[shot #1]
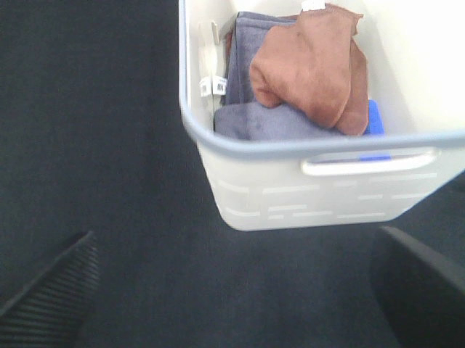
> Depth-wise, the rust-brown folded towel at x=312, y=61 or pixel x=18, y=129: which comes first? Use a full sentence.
Between the rust-brown folded towel at x=312, y=61 and pixel x=18, y=129, the one more in the foreground is the rust-brown folded towel at x=312, y=61.
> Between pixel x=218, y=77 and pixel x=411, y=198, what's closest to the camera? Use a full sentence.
Of pixel x=411, y=198 and pixel x=218, y=77, the one nearer the lens is pixel x=411, y=198.
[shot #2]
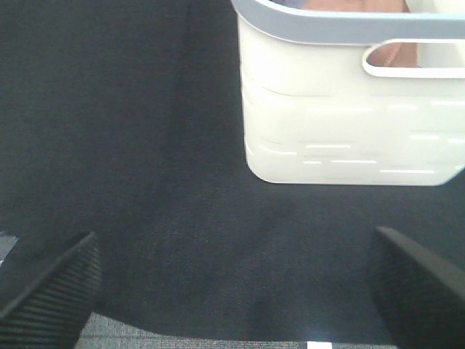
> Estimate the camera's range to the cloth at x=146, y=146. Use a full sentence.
Seen from the camera, the cloth at x=146, y=146 lies at a depth of 33.0 cm.
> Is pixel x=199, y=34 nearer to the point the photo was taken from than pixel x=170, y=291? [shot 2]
Nope
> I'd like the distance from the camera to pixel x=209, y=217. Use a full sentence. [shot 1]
From where the picture was taken, pixel x=209, y=217 is about 43.2 cm away.
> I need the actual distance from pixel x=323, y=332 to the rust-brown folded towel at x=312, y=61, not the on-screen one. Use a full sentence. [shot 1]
In the real scene, pixel x=323, y=332 and the rust-brown folded towel at x=312, y=61 are separated by 28.7 cm, point to point.
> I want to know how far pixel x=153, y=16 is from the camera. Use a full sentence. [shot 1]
From where the picture was taken, pixel x=153, y=16 is about 59.7 cm away.
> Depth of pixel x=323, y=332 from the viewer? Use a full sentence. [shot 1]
Seen from the camera, pixel x=323, y=332 lies at a depth of 37.5 cm.
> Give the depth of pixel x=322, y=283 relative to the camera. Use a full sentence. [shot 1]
The scene depth at pixel x=322, y=283 is 40.0 cm.
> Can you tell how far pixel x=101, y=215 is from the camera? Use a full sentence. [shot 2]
The distance from the camera to pixel x=101, y=215 is 29.3 cm.
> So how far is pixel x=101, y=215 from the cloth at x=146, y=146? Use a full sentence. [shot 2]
The estimated distance from the cloth at x=146, y=146 to pixel x=101, y=215 is 7.4 cm.
